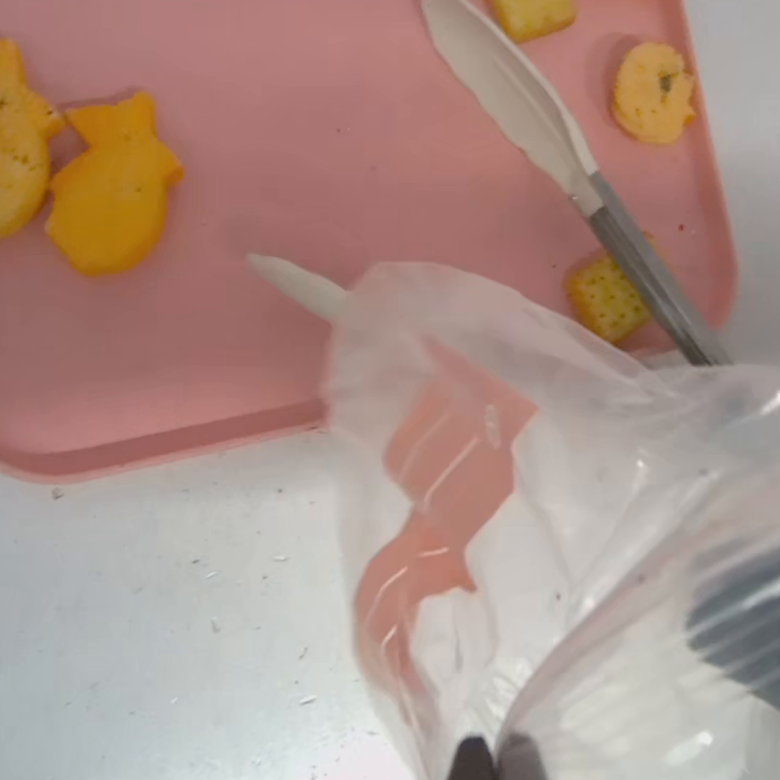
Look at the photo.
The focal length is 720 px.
Operator: Would the cookies mostly fit inside a crop of the image's right half?
Options: yes | no
Robot: no
Operator: Suppose you trimmed away the left half of the picture. Would most of the cookies remain?
Options: yes | no
Robot: no
